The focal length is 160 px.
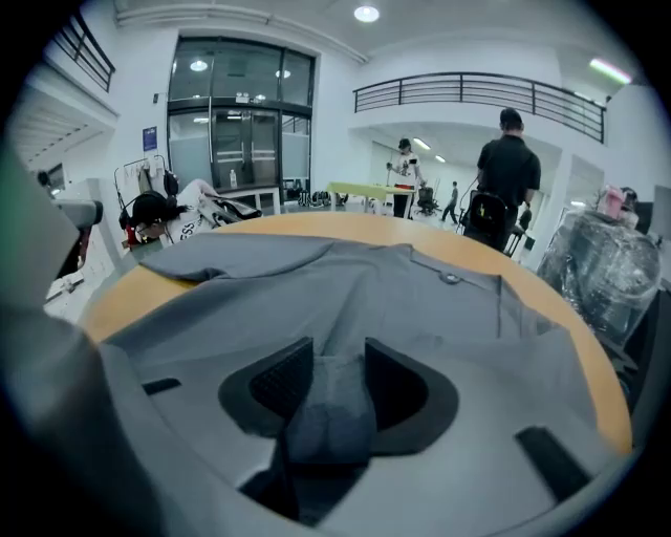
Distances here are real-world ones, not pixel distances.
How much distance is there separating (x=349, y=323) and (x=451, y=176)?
830.0 centimetres

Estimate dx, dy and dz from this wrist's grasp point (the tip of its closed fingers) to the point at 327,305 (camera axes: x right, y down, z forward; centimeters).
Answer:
(-0.3, -0.9, 5.0)

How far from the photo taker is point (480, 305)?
6.68 inches

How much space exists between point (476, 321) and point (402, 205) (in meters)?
2.848

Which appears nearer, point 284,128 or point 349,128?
point 284,128

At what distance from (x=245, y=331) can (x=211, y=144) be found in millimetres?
4365

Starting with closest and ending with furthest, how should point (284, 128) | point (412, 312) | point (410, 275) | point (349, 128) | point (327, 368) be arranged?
point (327, 368) < point (412, 312) < point (410, 275) < point (284, 128) < point (349, 128)

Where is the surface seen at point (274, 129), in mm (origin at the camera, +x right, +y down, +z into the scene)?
(-1581, -3293, 3088)

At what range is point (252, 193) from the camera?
1318mm

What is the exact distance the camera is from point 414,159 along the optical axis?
2.254 meters

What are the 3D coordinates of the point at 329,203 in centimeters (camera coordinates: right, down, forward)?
(-23.3, -167.2, 439.3)

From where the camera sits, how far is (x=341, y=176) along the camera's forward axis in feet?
15.434

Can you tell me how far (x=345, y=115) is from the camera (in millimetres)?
3721

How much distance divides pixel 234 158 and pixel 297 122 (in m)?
1.978

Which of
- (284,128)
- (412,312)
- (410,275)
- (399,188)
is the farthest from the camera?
(284,128)

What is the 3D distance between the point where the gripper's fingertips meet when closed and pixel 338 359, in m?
0.024

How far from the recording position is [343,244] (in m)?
0.276

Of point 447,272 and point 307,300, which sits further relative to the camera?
point 447,272

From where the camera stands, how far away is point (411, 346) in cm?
12.3

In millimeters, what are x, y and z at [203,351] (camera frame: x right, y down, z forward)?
(-112, 76, 98)

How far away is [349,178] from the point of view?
4939 mm

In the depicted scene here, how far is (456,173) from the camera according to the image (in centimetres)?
534.9

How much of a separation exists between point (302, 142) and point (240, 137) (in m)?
1.688

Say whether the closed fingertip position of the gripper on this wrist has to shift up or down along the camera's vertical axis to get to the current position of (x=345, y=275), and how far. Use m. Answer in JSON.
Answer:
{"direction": "up", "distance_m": 0.036}

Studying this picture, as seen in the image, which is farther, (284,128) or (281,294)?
(284,128)

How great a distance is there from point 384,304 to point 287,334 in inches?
4.06

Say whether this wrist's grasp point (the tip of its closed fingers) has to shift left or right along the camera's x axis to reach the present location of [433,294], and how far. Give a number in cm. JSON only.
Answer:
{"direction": "right", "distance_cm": 13.5}
